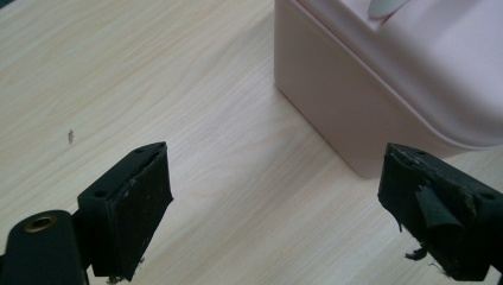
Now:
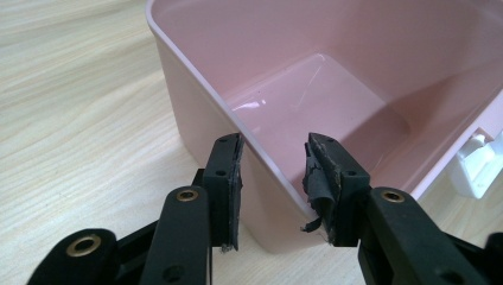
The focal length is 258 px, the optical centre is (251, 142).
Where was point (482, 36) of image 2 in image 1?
out of view
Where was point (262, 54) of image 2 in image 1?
out of view
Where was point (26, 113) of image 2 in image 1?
[146, 76]
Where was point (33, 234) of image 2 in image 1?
[179, 169]
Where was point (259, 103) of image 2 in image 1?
hidden
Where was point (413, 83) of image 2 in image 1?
out of view
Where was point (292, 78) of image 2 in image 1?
hidden
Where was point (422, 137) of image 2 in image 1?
out of view
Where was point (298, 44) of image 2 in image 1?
out of view
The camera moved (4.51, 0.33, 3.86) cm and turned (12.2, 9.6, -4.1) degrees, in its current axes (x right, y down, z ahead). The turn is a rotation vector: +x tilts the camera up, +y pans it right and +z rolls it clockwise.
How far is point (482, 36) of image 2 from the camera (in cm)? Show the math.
Match in image 1: out of view, so can't triangulate
Depth ~ 19.3 cm
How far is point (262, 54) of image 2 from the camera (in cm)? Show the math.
Match in image 1: out of view, so can't triangulate
Depth ~ 24.9 cm
